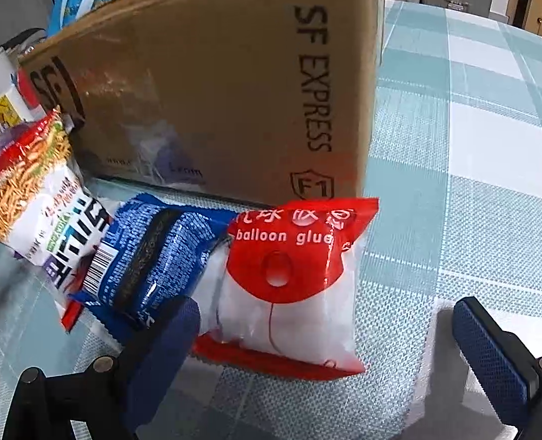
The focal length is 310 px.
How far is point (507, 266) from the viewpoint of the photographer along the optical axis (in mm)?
118

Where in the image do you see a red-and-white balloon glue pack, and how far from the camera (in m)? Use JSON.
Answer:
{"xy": [290, 282], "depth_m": 0.103}

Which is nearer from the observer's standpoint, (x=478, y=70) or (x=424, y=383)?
(x=424, y=383)

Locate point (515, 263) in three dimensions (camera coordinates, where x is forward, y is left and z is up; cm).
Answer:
(11.7, -12.0, -2.3)

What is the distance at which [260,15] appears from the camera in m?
0.07

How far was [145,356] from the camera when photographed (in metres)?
0.08

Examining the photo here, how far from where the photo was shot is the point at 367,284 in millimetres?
132

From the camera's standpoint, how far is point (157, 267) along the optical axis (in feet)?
0.36

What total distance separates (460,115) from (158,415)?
0.860 ft

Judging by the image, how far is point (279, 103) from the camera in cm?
9.8

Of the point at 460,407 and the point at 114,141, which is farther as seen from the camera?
the point at 114,141

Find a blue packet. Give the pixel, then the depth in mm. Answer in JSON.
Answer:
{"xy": [151, 259], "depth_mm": 110}

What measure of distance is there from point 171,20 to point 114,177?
0.15 meters

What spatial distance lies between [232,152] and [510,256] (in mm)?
144

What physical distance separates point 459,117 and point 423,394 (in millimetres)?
183

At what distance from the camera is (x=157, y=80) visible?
0.348 ft

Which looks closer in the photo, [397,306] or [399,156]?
[397,306]

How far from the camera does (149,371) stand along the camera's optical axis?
7.5 cm

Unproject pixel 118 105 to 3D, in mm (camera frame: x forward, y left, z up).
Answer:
(127, 75, 53)
